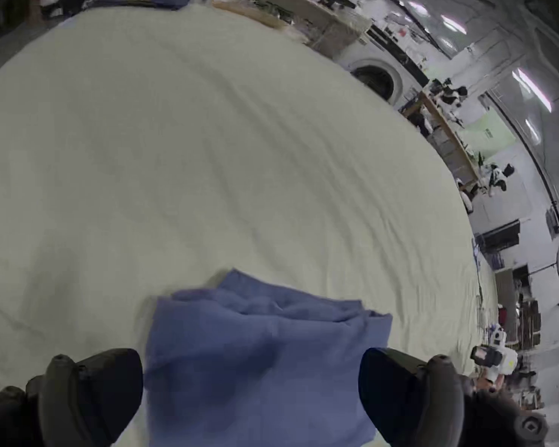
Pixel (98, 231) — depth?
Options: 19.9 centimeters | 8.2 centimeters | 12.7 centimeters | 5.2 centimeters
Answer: 12.7 centimeters
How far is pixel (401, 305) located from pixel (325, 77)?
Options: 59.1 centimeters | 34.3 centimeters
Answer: 59.1 centimeters
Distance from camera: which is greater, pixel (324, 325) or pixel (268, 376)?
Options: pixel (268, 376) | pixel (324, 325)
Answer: pixel (324, 325)
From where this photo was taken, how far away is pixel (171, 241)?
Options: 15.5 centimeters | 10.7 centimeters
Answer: 15.5 centimeters
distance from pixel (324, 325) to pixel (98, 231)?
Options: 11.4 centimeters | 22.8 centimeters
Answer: 22.8 centimeters
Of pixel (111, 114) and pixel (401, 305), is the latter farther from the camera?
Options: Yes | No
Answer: Yes
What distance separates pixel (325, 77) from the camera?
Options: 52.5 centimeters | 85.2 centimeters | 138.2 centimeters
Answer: 52.5 centimeters
